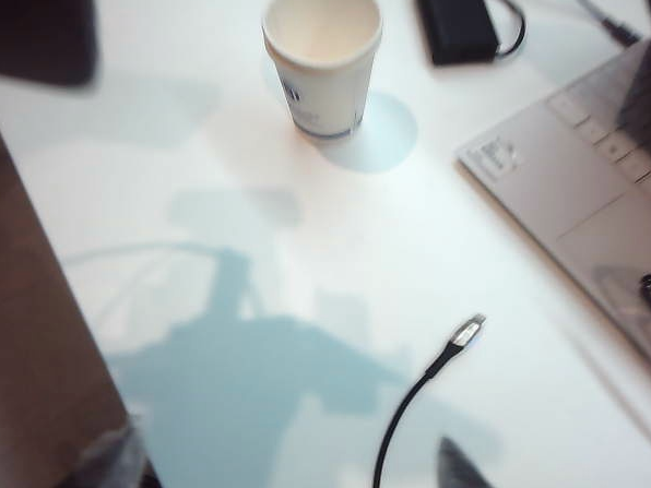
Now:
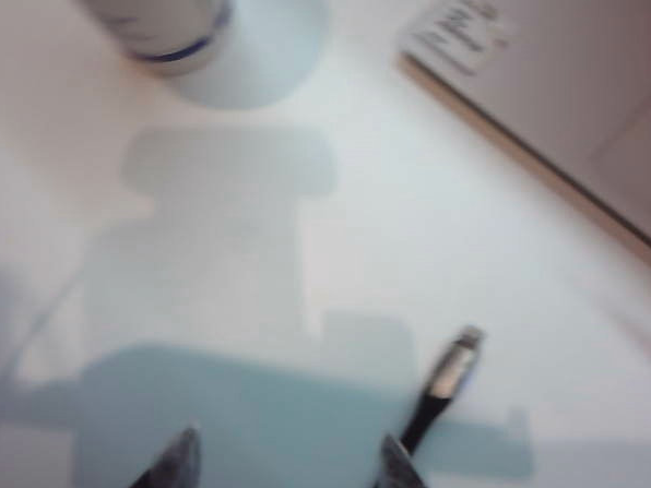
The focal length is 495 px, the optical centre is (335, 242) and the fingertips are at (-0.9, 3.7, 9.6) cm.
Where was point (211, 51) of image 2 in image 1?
[347, 138]
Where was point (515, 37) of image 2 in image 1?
[522, 165]
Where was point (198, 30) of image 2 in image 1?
[346, 126]
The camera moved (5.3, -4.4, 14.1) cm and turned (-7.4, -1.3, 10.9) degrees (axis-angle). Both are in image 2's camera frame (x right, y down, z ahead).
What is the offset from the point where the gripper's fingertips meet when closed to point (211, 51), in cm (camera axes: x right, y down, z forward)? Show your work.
Match in image 1: (347, 138)
Lens distortion: small
With the camera's turn undone = (347, 138) rotated by (7.4, 1.3, -10.9) degrees = (332, 68)
Shift in x = 332 − 211 = 121 px
Pixels from centre = 332 − 335 = -3 px
Depth = (focal length × move right − pixels from centre × move ahead) / shift = (495 × 5.3 − (-3) × 14.1) / 121 = (2623.5 − (-42.3)) / 121 = 2665.8 / 121 = 22.0 cm
Right of the camera = (x − centre x) × depth / focal length = (211 − 335) × 22.0 / 495 = -5.5 cm
Down from the camera = (y − centre y) × depth / focal length = (51 − 242) × 22.0 / 495 = -8.5 cm
Offset = (right, down, depth) − fingertips = (-5.5, -8.5, 22.0) − (-0.9, 3.7, 9.6) = (-4.6, -12.2, 12.4) cm
Between the fingers? no
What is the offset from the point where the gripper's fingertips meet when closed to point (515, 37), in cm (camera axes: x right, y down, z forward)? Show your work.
Match in image 1: (522, 165)
Lens distortion: small, but the shift is too small to rely on once the turn is undone
Depth ≈ 20.5 cm
Right of the camera = (x − centre x) × depth / focal length = (515 − 335) × 20.5 / 495 = 7.5 cm
Down from the camera = (y − centre y) × depth / focal length = (37 − 242) × 20.5 / 495 = -8.5 cm
Offset = (right, down, depth) − fingertips = (7.5, -8.5, 20.5) − (-0.9, 3.7, 9.6) = (8.4, -12.2, 10.9) cm
Between the fingers? no
